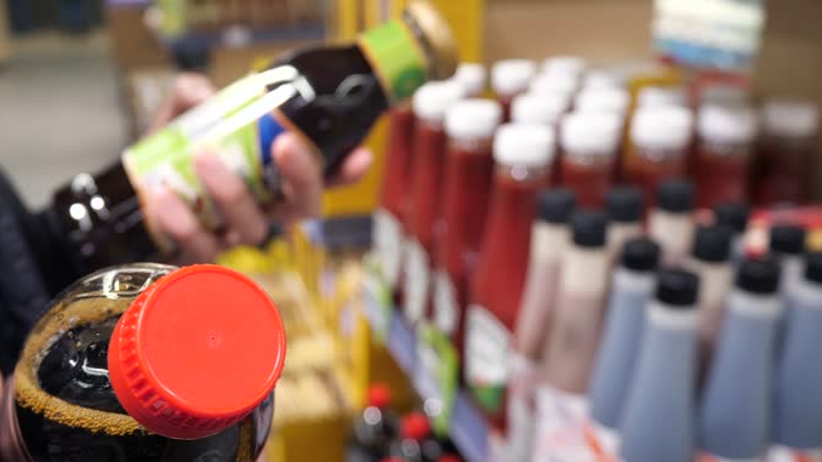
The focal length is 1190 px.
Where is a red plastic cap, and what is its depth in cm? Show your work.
Position in the image: (197, 352)
Endpoints: (126, 410), (267, 295)
Size in pixels = √((267 − 126)² + (410 − 295)²) = 182 px
Real size ≈ 4.1 cm
Distance = focal length × real size ÷ size in pixels = 1190 × 4.1 ÷ 182 = 26.8 cm
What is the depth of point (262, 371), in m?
0.271
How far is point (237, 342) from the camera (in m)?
0.271
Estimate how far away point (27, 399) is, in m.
0.312
